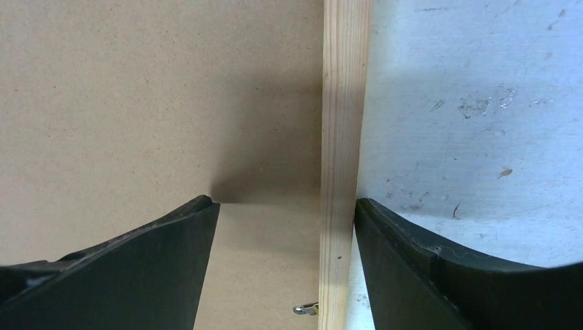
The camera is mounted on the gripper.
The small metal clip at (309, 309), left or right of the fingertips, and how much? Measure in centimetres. 1.6 to the right
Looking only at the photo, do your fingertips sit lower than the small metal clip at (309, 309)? no
